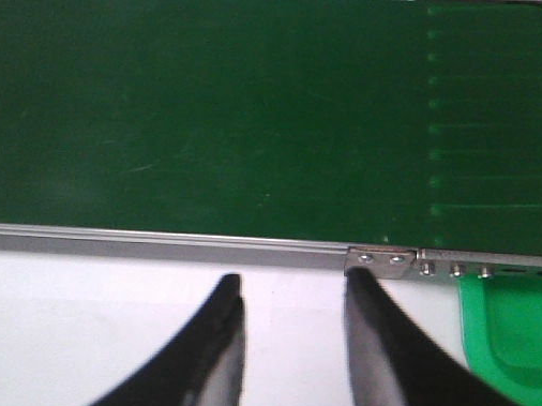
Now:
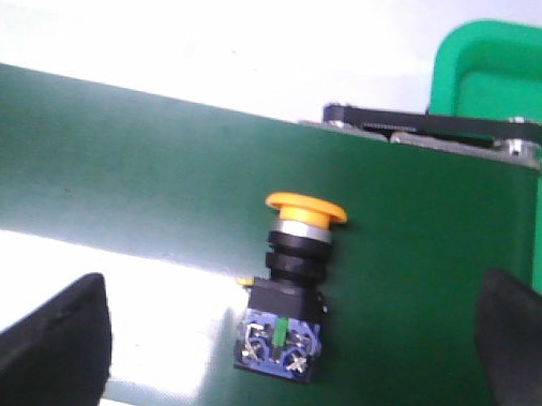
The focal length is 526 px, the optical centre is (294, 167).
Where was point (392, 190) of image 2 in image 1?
[423, 37]
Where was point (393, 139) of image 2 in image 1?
out of view
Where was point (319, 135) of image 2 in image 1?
[351, 3]
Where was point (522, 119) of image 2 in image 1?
out of view
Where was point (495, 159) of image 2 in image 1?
[507, 0]
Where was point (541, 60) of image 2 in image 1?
out of view
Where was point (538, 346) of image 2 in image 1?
on the gripper
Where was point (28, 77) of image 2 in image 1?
out of view
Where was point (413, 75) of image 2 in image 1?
out of view
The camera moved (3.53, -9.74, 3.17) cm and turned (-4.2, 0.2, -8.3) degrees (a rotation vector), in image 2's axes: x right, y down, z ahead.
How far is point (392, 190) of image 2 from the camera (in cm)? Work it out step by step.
Same point in image 1: (423, 37)
Lens distortion: small
With the camera's turn undone = (423, 37) rotated by (4.2, -0.2, 8.3) degrees = (444, 16)
Shift in y = 16 - 190 = -174 px
Pixels from centre = 16 - 167 = -151 px
Depth = (focal length * move down - pixels from centre * move ahead) / shift = (526 * (-9.74) - (-151) * 3.17) / (-174) = (-5123.24 - (-478.67)) / (-174) = -4644.57 / (-174) = 26.7 cm
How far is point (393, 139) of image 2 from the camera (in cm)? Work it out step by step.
Same point in image 1: out of view, so can't triangulate
Depth by eye ≈ 27.6 cm
